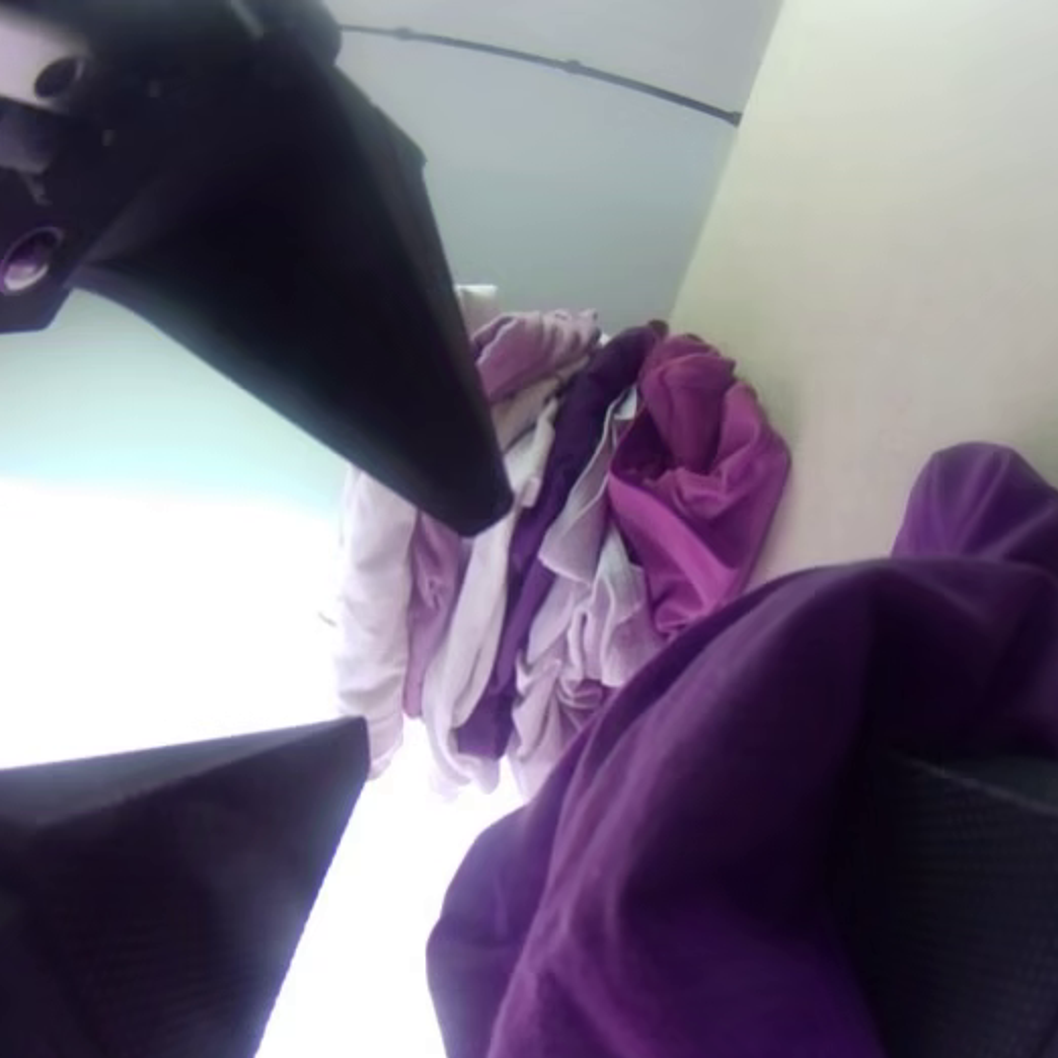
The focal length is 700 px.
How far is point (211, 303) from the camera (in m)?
0.088
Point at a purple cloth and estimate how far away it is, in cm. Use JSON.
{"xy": [698, 477], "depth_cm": 29.5}
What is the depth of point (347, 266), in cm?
9.0
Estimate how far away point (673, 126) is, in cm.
114.9
